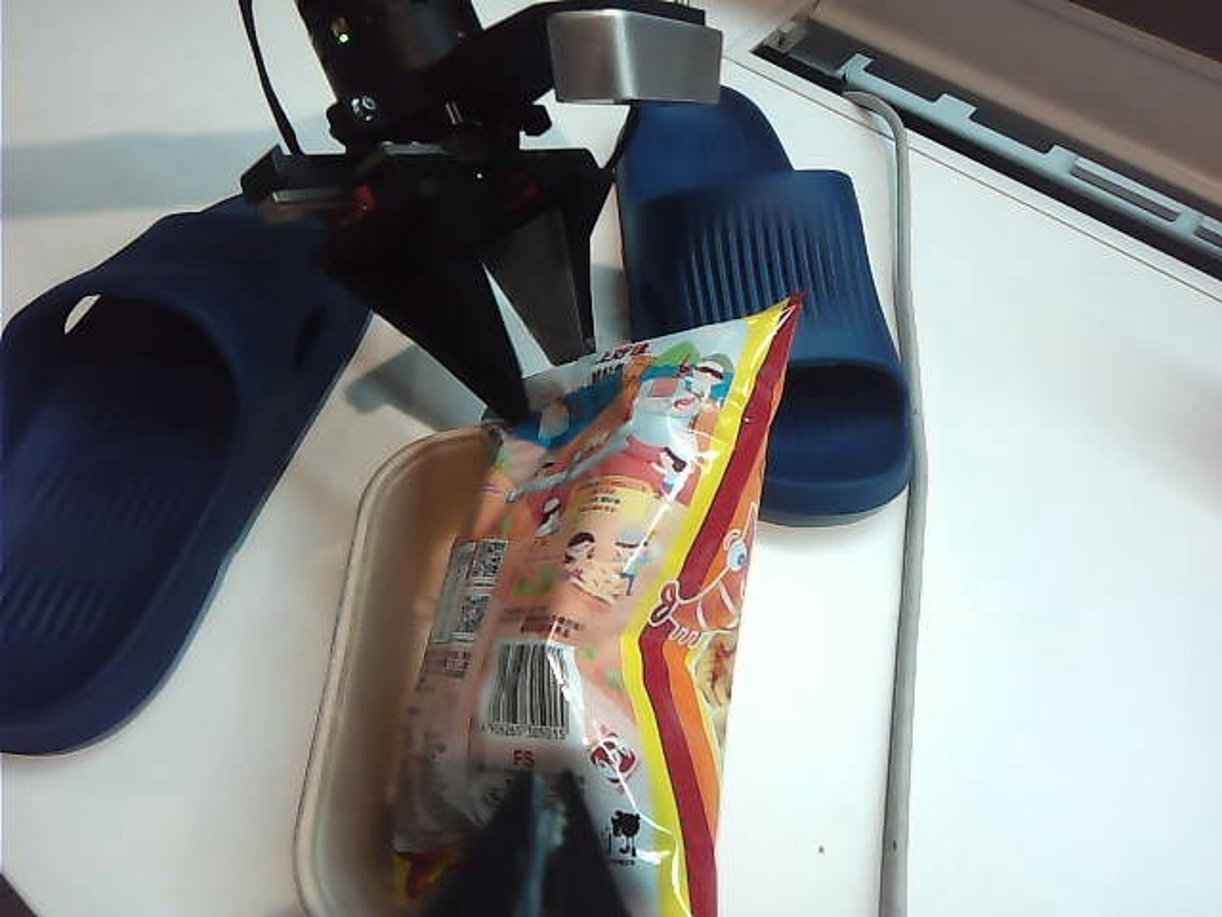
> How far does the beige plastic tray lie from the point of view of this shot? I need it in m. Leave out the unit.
0.34
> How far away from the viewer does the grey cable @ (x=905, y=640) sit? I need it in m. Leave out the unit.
0.35
